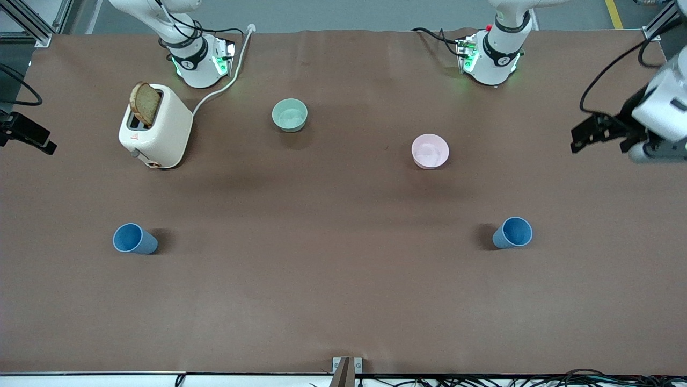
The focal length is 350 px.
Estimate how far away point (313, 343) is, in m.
0.986
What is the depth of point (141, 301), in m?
1.037
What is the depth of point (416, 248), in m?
1.074
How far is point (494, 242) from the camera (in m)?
1.074
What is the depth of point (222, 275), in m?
1.061
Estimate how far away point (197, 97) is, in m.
1.284
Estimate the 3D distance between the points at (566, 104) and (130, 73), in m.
1.598
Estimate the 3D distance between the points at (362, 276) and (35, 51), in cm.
152.3
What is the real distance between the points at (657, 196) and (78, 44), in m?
2.120
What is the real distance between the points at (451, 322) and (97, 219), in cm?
113.6
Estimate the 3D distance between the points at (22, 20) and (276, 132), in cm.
105.1
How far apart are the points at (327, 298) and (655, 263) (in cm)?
97.1
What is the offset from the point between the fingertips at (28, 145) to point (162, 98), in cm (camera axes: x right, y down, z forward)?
2.0, -20.2, 43.6
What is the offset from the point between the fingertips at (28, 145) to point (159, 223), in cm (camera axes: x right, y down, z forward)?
-1.2, 18.2, 47.8
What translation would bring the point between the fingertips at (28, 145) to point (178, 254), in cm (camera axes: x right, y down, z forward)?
6.8, 27.4, 43.9
